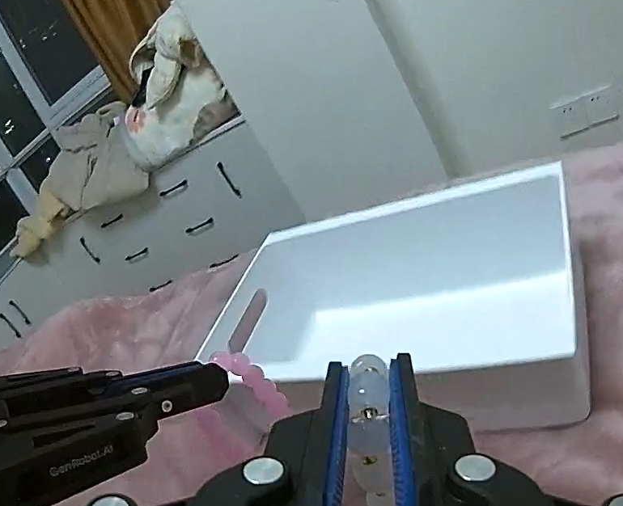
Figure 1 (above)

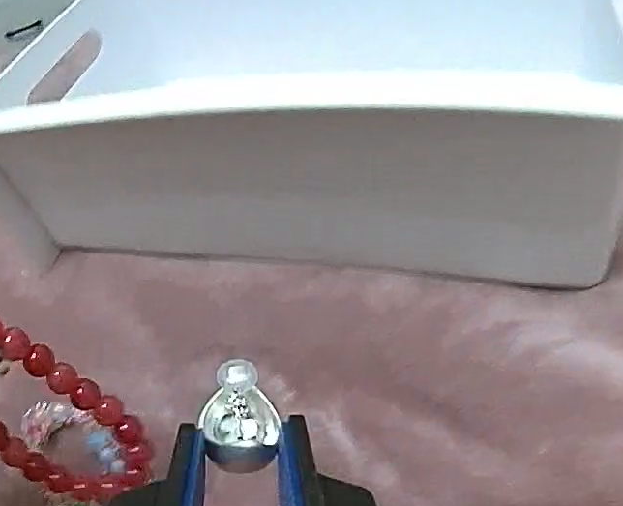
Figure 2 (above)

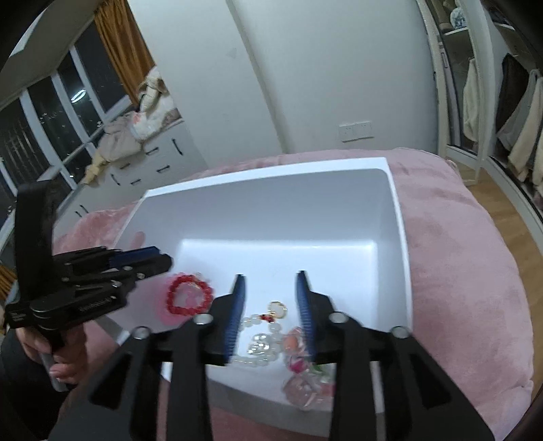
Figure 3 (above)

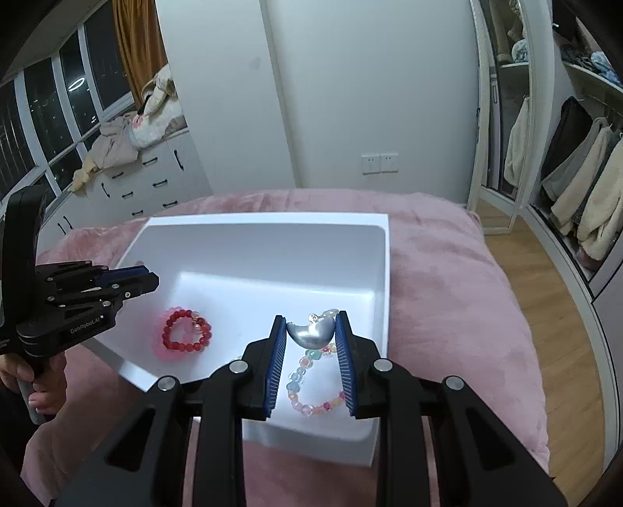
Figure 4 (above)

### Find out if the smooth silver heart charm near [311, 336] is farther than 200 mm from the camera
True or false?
False.

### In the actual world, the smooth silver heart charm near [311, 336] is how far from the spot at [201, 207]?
About 398 mm.

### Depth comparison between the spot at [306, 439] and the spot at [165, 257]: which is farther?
The spot at [165, 257].

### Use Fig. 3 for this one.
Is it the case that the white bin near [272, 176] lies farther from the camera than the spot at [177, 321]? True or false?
False.

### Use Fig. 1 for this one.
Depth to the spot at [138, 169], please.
About 1652 mm.

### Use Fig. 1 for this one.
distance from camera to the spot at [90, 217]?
About 1870 mm.

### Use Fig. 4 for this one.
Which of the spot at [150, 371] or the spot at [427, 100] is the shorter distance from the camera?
The spot at [150, 371].

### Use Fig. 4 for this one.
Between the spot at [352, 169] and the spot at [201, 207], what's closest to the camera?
The spot at [201, 207].

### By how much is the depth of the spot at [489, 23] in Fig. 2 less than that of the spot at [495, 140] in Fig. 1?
877 mm.

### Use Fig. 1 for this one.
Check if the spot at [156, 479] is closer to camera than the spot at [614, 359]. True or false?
False.

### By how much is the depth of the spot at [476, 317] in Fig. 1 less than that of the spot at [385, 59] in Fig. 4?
241 mm.

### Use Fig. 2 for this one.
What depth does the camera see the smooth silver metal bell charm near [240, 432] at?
About 124 mm.

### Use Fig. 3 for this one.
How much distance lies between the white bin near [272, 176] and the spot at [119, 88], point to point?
About 2334 mm.

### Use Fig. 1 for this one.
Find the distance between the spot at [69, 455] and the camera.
About 134 mm.

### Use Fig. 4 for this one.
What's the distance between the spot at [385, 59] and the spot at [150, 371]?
About 1106 mm.

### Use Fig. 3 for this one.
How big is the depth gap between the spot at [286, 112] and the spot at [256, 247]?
About 618 mm.

